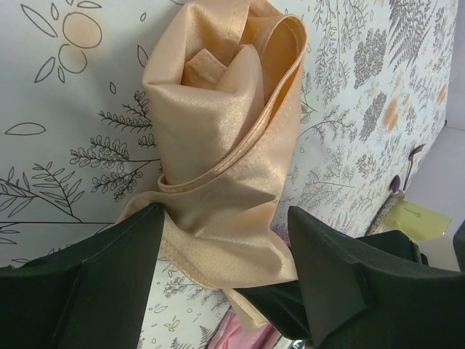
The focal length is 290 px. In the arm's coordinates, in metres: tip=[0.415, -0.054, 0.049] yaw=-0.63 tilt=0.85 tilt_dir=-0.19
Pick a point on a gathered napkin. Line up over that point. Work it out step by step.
Gathered napkin: pixel (221, 80)
Spot straight below the gripper: (224, 211)
Offset right in the image ≈ 0.005 m
Offset up in the image ≈ 0.064 m
Image right, in the arm's axes = (cos(yaw), sin(yaw)) = (cos(-0.63), sin(-0.63)) = (0.808, -0.589)
Image up, in the arm's axes = (-sin(yaw), cos(yaw)) = (0.589, 0.808)
Move = offset right · image right + offset up · image up = 0.005 · (0.808, -0.589) + 0.064 · (0.589, 0.808) = (0.042, 0.049) m
Goal = tip + move = (0.415, -0.054) + (0.042, 0.049) = (0.457, -0.005) m
Distance to move = √(0.042² + 0.049²) = 0.065 m
Lined up before moving (within 0.02 m)? 0.065 ≥ 0.02, so no
